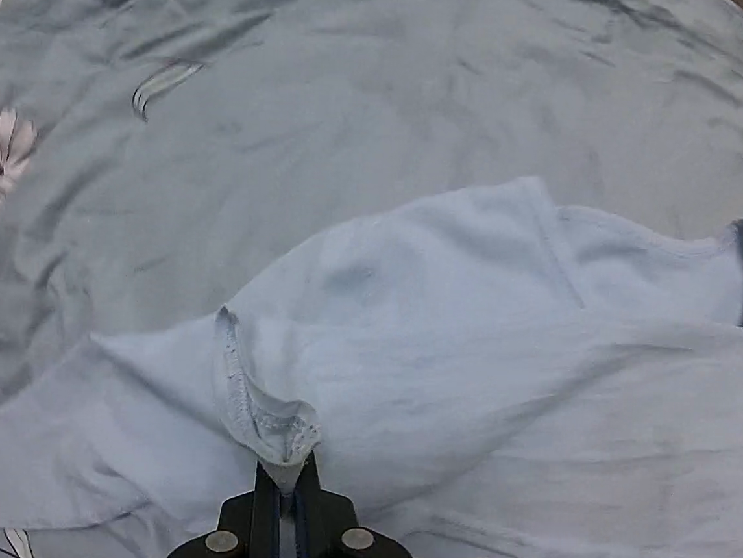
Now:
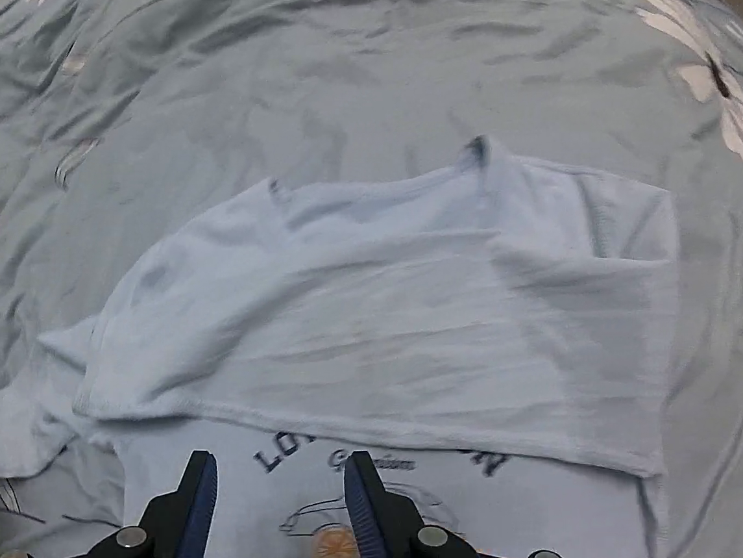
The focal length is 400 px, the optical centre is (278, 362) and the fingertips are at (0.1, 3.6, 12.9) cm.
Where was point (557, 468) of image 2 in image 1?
out of view
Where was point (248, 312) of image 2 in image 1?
[552, 388]
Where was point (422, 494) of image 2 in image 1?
out of view
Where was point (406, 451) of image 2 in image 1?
out of view
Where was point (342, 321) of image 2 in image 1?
[647, 423]
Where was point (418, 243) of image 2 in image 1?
[721, 338]
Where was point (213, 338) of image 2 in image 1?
[497, 419]
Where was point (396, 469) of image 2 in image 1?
out of view
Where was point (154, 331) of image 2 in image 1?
[373, 382]
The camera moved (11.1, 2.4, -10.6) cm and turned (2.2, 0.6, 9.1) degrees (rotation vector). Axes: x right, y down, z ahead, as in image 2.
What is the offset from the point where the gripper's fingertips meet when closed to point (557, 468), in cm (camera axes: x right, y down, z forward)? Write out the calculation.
Same point in image 1: out of view, so can't triangulate
Estimated depth: about 15.9 cm
Right of the camera: about 14.0 cm
Down from the camera: about 5.3 cm
From the fingertips = (right, down, depth) - fingertips = (14.0, 5.3, 15.9) - (0.1, 3.6, 12.9) = (13.9, 1.7, 3.0) cm
Between the fingers? no
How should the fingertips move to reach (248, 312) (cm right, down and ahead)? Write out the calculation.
Same point in image 1: (552, 388)
Lens distortion: too large to triangulate
Estimated depth: about 23.7 cm
Right of the camera = (x - centre x) * depth / focal length = (248 - 278) * 23.7 / 400 = -1.8 cm
Down from the camera = (y - centre y) * depth / focal length = (312 - 362) * 23.7 / 400 = -3.0 cm
From the fingertips = (right, down, depth) - fingertips = (-1.8, -3.0, 23.7) - (0.1, 3.6, 12.9) = (-1.9, -6.6, 10.8) cm
Between the fingers? no
